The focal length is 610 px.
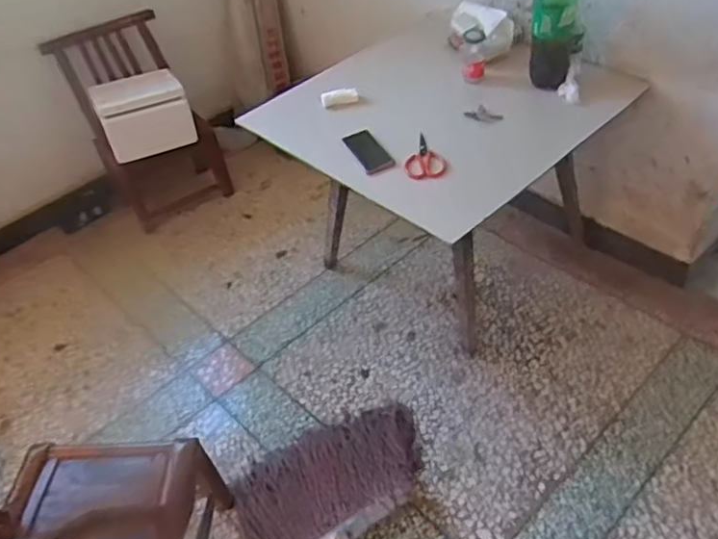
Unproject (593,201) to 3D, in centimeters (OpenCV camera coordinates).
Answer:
(69.1, -20.0, 179.6)

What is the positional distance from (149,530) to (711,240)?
158.3 centimetres

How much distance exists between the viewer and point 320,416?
164.5cm

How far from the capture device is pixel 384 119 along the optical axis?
1.535 metres

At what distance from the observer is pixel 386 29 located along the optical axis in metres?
2.101

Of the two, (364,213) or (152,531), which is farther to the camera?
(364,213)

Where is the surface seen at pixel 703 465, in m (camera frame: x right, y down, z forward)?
(0.812, 0.462, 1.425)

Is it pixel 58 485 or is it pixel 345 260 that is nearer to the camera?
pixel 58 485

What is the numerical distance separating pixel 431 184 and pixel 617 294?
81.6cm

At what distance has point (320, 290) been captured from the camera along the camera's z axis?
6.392 feet

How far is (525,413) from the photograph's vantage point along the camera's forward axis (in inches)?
62.51

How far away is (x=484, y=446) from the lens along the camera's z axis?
5.037 ft

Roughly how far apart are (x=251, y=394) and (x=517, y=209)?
985mm

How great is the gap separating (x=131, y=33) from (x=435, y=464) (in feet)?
5.626

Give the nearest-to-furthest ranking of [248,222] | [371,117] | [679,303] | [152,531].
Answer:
1. [152,531]
2. [371,117]
3. [679,303]
4. [248,222]

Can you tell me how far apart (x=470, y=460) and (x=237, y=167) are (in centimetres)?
141.0

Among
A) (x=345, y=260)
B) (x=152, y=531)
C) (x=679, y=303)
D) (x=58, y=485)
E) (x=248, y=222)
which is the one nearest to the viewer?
(x=152, y=531)

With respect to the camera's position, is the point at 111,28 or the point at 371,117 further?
the point at 111,28

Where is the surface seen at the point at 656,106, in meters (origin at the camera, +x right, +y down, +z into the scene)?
(0.747, -0.409, 1.525)

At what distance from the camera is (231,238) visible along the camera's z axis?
2198 millimetres

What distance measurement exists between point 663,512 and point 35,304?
1912 mm

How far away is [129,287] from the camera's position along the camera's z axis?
2.129 metres

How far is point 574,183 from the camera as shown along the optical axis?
1792 mm
